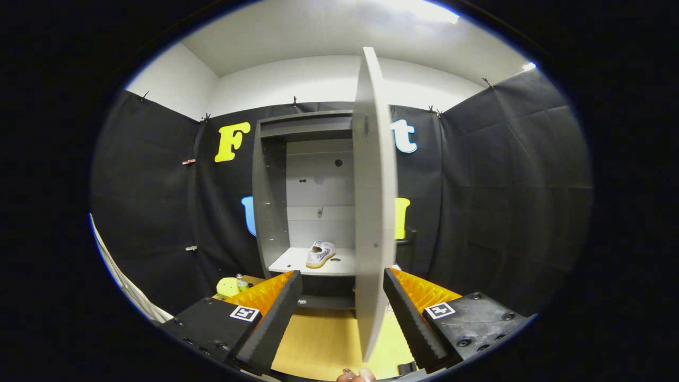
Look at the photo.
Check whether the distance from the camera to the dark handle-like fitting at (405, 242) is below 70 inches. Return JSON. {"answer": true}
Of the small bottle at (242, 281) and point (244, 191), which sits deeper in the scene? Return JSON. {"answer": "point (244, 191)"}
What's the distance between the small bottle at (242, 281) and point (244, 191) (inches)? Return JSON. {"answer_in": 25.5}
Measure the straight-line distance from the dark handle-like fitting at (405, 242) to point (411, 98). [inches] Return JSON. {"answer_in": 51.9}
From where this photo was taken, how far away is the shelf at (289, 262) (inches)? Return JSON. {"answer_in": 25.4}
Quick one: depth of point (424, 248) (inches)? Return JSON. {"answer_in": 43.1}
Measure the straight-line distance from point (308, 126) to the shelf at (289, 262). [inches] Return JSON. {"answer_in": 24.6}
